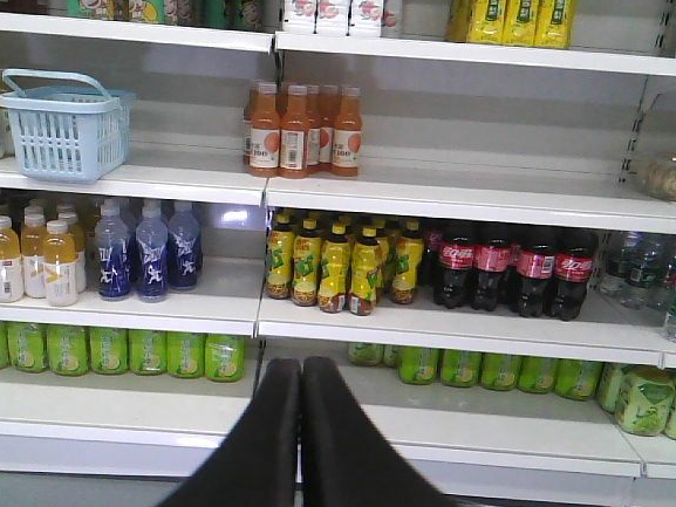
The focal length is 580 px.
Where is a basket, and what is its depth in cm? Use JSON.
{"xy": [59, 138], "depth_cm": 108.5}
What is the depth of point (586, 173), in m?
1.475
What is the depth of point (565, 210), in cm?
116.8
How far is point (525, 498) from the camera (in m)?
1.368
